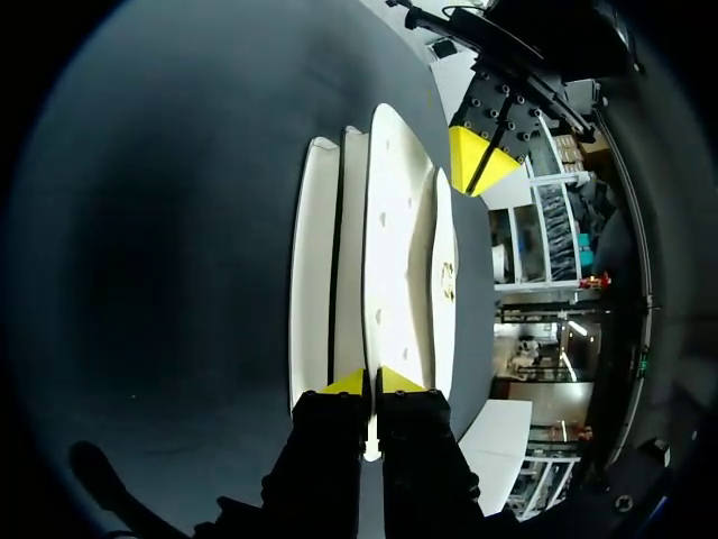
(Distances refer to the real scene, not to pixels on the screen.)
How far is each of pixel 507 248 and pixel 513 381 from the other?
2112 mm

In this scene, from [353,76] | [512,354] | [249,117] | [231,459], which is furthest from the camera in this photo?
[512,354]

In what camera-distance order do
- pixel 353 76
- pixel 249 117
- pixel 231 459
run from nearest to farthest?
pixel 231 459, pixel 249 117, pixel 353 76

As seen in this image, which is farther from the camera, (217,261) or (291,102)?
(291,102)

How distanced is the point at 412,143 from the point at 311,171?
0.075m

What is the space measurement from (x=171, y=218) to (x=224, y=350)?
0.228 feet

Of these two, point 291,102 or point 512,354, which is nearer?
point 291,102

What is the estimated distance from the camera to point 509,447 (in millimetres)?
317

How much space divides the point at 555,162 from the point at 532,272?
1.452m

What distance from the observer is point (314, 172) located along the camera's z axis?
0.475 ft

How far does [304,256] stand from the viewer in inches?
5.41

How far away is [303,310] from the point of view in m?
0.134

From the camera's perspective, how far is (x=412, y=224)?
0.143 metres

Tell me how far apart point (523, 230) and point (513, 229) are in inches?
4.89

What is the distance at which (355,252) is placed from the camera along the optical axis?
11.2 cm

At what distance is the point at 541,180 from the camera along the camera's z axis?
6.672ft

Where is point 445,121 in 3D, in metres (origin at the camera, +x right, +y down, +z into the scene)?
(0.164, -0.343, 0.420)

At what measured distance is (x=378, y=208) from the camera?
11.5 cm

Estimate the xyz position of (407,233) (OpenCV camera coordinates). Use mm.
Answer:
(22, -27, 139)

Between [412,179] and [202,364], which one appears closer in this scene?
[202,364]

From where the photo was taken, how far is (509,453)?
29.9cm

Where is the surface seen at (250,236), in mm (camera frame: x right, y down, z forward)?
(-64, -22, 113)

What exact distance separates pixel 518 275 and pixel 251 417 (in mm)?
2605
